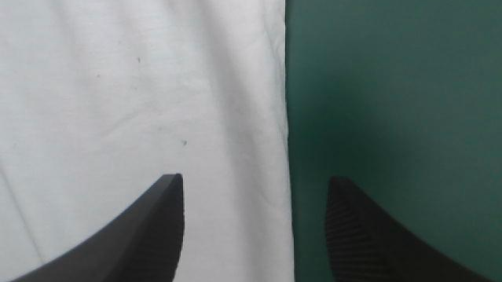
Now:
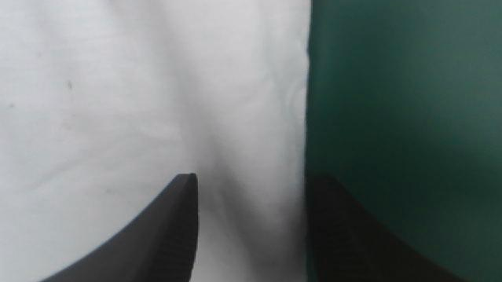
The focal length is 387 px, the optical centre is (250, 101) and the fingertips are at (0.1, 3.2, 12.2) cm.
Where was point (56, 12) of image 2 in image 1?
[133, 14]
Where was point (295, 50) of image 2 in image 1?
[278, 19]
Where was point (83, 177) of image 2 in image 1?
[143, 121]
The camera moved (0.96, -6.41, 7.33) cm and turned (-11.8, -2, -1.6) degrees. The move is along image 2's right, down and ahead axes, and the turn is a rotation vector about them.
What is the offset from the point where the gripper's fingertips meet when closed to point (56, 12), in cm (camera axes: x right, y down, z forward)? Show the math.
In image 1: (133, 14)
Lens distortion: small
With the camera's turn undone = (133, 14) rotated by (11.8, 2, 1.6) degrees = (144, -77)
Disparity in y = -77 - 12 = -89 px
Pixels from centre = -77 - 101 = -178 px
Depth = (focal length · move down - pixels from centre · move ahead) / disparity = (387 · (-6.41) - (-178) · 7.33) / (-89) = (-2480.67 - (-1304.74)) / (-89) = -1175.93 / (-89) = 13.2 cm
Right of the camera = (x - centre x) · depth / focal length = (56 - 250) · 13.2 / 387 = -6.6 cm
Down from the camera = (y - centre y) · depth / focal length = (12 - 101) · 13.2 / 387 = -3.0 cm
From the fingertips = (right, down, depth) - fingertips = (-6.6, -3.0, 13.2) - (0.1, 3.2, 12.2) = (-6.7, -6.2, 1.0) cm
Would the fingertips close on that exact spot? no
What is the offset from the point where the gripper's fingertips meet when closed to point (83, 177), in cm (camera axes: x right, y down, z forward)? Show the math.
In image 1: (143, 121)
Lens distortion: small
With the camera's turn undone = (143, 121) rotated by (11.8, 2, 1.6) degrees = (157, 38)
Disparity in y = 38 - 177 = -139 px
Pixels from centre = 38 - 101 = -63 px
Depth = (focal length · move down - pixels from centre · move ahead) / disparity = (387 · (-6.41) - (-63) · 7.33) / (-139) = (-2480.67 - (-461.79)) / (-139) = -2018.88 / (-139) = 14.5 cm
Right of the camera = (x - centre x) · depth / focal length = (83 - 250) · 14.5 / 387 = -6.3 cm
Down from the camera = (y - centre y) · depth / focal length = (177 - 101) · 14.5 / 387 = 2.8 cm
From the fingertips = (right, down, depth) - fingertips = (-6.3, 2.8, 14.5) - (0.1, 3.2, 12.2) = (-6.4, -0.4, 2.3) cm
Would the fingertips close on that exact spot? no
